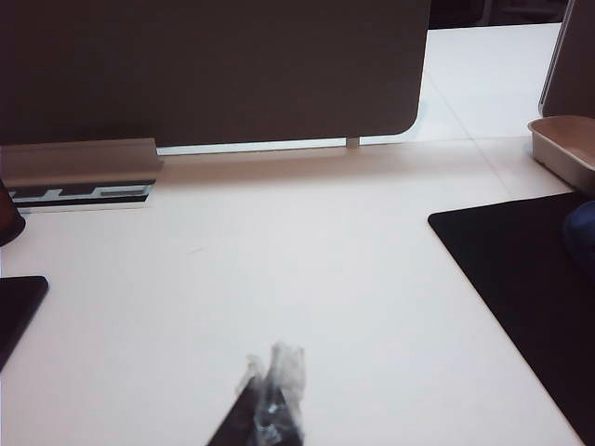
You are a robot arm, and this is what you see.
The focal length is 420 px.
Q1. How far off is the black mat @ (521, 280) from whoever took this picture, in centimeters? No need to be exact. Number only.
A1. 46

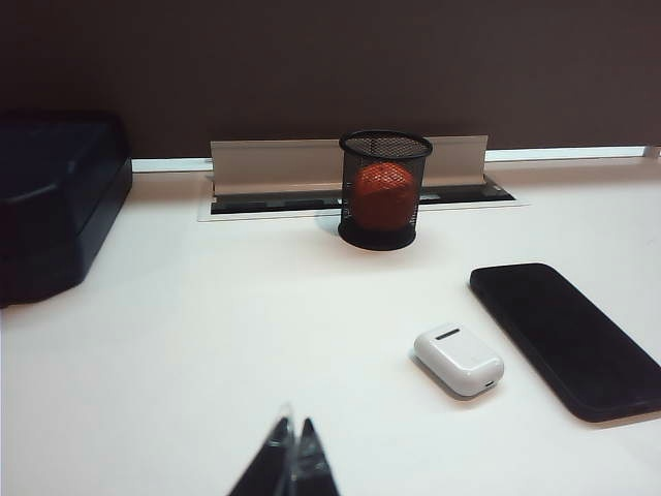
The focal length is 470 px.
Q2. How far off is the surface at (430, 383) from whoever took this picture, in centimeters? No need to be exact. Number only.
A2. 31

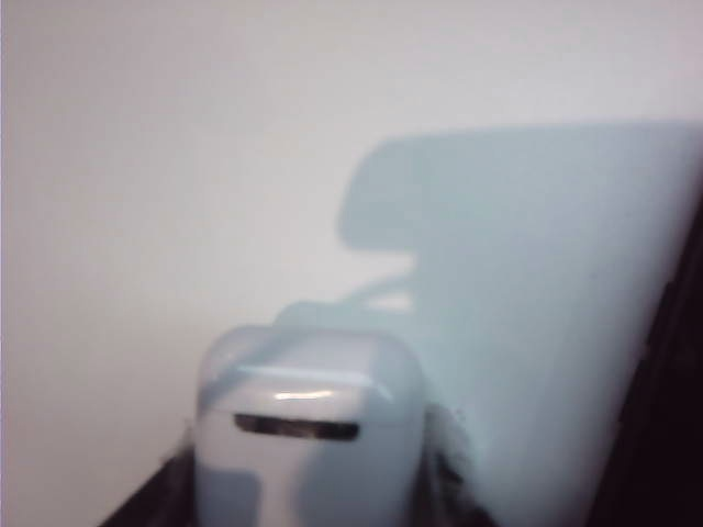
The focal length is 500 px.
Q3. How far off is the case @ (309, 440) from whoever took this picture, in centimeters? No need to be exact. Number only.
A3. 9

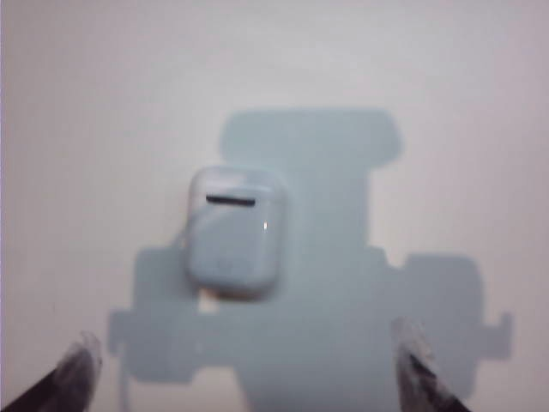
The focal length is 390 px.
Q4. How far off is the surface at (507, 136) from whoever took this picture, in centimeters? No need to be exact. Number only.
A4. 19

